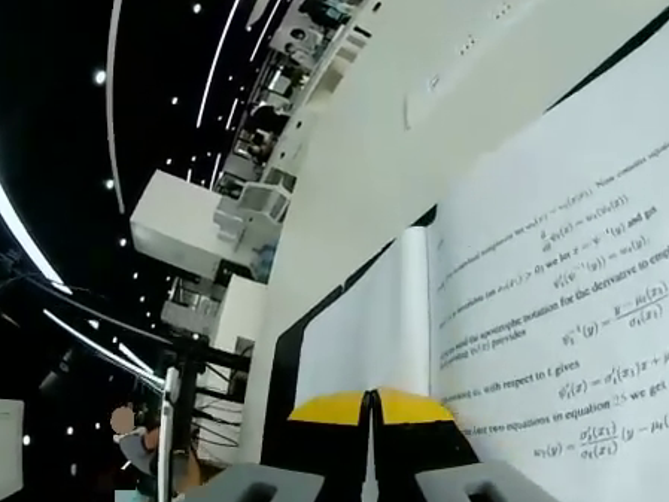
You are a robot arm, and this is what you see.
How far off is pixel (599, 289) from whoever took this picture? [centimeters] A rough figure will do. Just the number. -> 6
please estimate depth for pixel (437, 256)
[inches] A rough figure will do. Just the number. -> 5
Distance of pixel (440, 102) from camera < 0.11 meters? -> No
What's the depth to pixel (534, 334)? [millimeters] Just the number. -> 73
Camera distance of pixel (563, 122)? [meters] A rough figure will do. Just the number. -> 0.08
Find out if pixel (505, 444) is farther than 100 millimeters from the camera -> No
